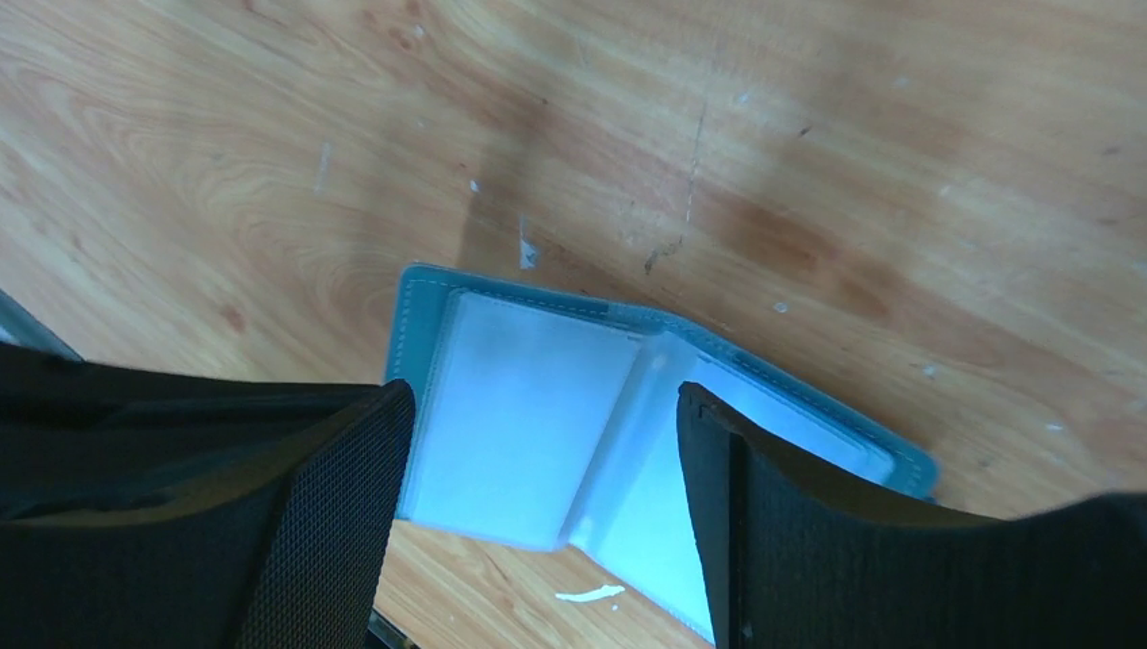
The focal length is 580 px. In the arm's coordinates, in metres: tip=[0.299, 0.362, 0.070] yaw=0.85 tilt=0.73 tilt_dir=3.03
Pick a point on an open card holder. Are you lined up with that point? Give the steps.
Open card holder: at (521, 419)
Where the gripper would land if it went straight down: (585, 367)
Error right in the picture ≈ -0.021 m
Error up in the picture ≈ -0.020 m
Picture right, in the arm's axes = (cos(yaw), sin(yaw)) = (cos(0.85), sin(0.85)) = (0.660, 0.751)
Picture up, in the arm's axes = (-sin(yaw), cos(yaw)) = (-0.751, 0.660)
Move = error right × picture right + error up × picture up = -0.021 × (0.660, 0.751) + (-0.020) × (-0.751, 0.660) = (0.001, -0.029) m
Goal = tip + move = (0.299, 0.362) + (0.001, -0.029) = (0.300, 0.333) m
Length of the move = √(0.001² + (-0.029)²) = 0.029 m
Lined up (within 0.02 m)? 0.029 ≥ 0.02, so no
